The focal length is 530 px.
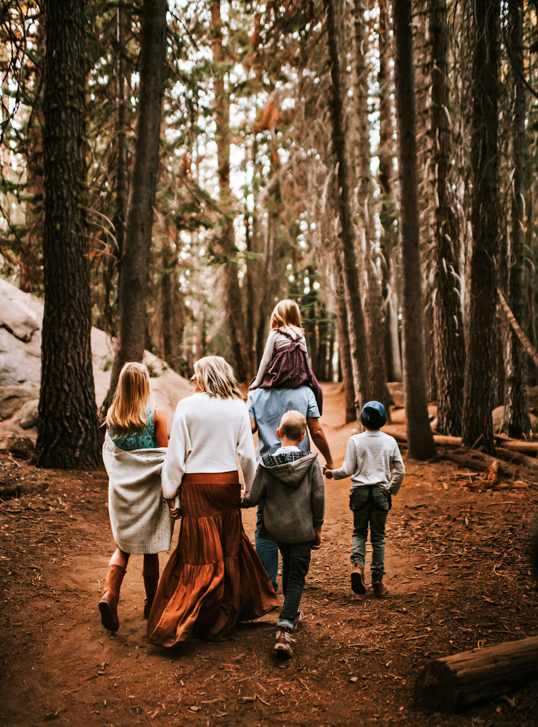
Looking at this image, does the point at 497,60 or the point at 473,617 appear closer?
the point at 473,617

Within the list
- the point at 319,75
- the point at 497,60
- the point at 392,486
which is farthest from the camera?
the point at 319,75

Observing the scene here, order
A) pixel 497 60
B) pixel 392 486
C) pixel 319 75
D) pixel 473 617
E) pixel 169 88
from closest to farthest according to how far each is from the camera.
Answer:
pixel 473 617 < pixel 392 486 < pixel 497 60 < pixel 169 88 < pixel 319 75

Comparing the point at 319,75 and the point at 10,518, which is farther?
the point at 319,75

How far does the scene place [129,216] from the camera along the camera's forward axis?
8734 millimetres

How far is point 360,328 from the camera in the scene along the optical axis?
12211 millimetres

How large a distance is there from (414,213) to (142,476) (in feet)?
22.6

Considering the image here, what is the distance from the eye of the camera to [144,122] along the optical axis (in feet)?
28.7

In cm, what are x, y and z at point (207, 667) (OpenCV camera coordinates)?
(-40, 200, 349)

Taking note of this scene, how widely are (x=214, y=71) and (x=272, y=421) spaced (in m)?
8.68

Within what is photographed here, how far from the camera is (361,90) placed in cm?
1420

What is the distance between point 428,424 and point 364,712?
256 inches

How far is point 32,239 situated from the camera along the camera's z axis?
1273 centimetres

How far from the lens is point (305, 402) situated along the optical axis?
16.4 ft

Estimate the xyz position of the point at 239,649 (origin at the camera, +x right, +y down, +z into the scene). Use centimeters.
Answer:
(-21, 201, 372)

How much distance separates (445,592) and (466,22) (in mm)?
7334

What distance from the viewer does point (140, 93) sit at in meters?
8.75

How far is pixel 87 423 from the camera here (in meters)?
7.65

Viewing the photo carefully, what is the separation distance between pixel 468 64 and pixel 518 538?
6.79 m

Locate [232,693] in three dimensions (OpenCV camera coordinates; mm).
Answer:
(-225, 2007, 3217)

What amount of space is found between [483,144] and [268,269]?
18361 mm

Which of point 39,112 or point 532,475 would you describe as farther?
point 39,112

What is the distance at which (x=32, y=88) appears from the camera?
11047mm
